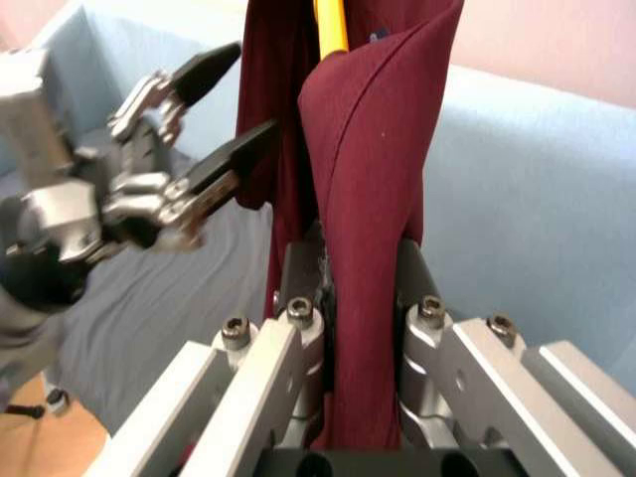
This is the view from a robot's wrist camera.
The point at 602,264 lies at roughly 53.3 cm from the camera.
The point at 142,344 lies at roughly 69.4 cm from the camera.
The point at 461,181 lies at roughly 62.6 cm from the camera.
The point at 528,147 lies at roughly 53.8 cm from the camera.
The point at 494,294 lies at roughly 68.0 cm from the camera.
